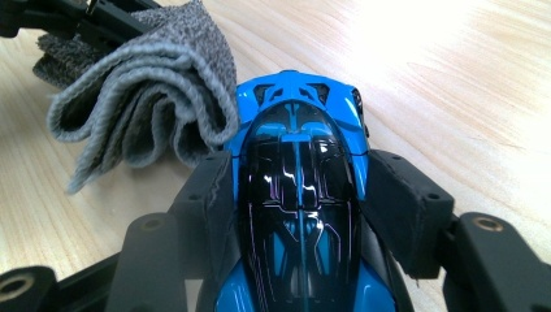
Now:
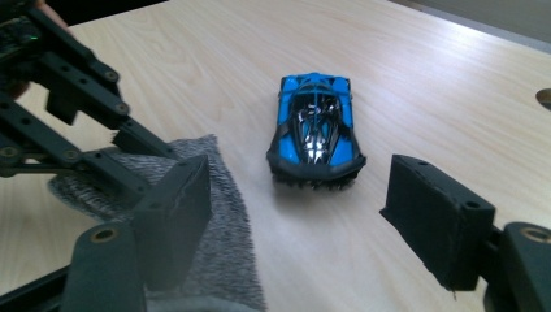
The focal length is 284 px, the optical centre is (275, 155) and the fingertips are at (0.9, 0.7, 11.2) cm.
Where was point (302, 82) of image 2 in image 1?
[266, 97]
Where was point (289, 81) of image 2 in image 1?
[243, 97]
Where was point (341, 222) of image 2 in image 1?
out of view
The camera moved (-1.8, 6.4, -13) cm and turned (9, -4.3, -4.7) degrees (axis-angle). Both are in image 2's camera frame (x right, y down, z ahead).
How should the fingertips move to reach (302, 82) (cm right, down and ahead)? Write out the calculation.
Match in image 1: (266, 97)
Lens distortion: small
Corrected for the turn = (266, 97) rotated by (-9, 4.3, 4.7) degrees = (290, 143)
Shift in y = 143 − 82 = 61 px
Pixels from centre = 143 − 155 = -12 px
Depth = (focal length × move down − pixels from centre × move ahead) / shift = (284 × 6.4 − (-12) × (-13)) / 61 = (1817.6 − 156) / 61 = 1661.6 / 61 = 27.2 cm
Right of the camera = (x − centre x) × depth / focal length = (302 − 275) × 27.2 / 284 = 2.6 cm
Down from the camera = (y − centre y) × depth / focal length = (82 − 155) × 27.2 / 284 = -7.0 cm
Offset = (right, down, depth) − fingertips = (2.6, -7.0, 27.2) − (0.9, 0.7, 11.2) = (1.7, -7.7, 16.0) cm
Between the fingers? no
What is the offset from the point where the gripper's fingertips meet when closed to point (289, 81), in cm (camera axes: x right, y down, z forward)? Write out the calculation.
Match in image 1: (243, 97)
Lens distortion: small
Corrected for the turn = (243, 97) rotated by (-9, 4.3, 4.7) degrees = (268, 141)
Shift in y = 141 − 81 = 60 px
Pixels from centre = 141 − 155 = -14 px
Depth = (focal length × move down − pixels from centre × move ahead) / shift = (284 × 6.4 − (-14) × (-13)) / 60 = (1817.6 − 182) / 60 = 1635.6 / 60 = 27.3 cm
Right of the camera = (x − centre x) × depth / focal length = (289 − 275) × 27.3 / 284 = 1.3 cm
Down from the camera = (y − centre y) × depth / focal length = (81 − 155) × 27.3 / 284 = -7.1 cm
Offset = (right, down, depth) − fingertips = (1.3, -7.1, 27.3) − (0.9, 0.7, 11.2) = (0.4, -7.8, 16.1) cm
Between the fingers? no
